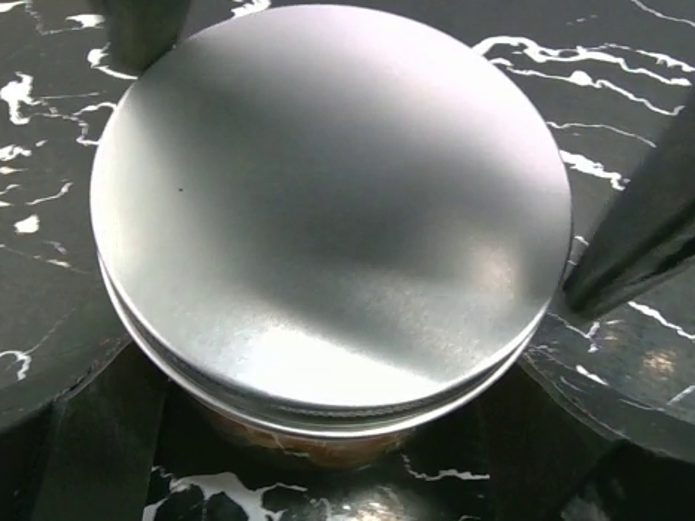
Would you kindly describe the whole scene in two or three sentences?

A round container with a smooth, silver metallic lid is seen from above, with a little of its brownish side visible below the rim. It sits on a black, marble-like surface with white veins. Dark parts, probably belonging to the gripper, appear around the edges of the view.

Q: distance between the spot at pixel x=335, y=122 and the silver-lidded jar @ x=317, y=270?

approx. 2.9 centimeters

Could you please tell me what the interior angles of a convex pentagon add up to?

The interior angles of a convex pentagon add up to 540 degrees.

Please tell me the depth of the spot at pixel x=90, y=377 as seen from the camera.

approx. 10.0 centimeters

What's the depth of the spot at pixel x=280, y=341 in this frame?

approx. 8.4 centimeters

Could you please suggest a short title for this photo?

Round Container on Dark Marbled Surface

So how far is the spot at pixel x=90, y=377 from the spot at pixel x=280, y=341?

approx. 3.9 centimeters

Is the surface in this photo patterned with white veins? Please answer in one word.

Yes

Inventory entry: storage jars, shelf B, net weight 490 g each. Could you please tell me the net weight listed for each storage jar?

The listed net weight is 490 g for each jar.

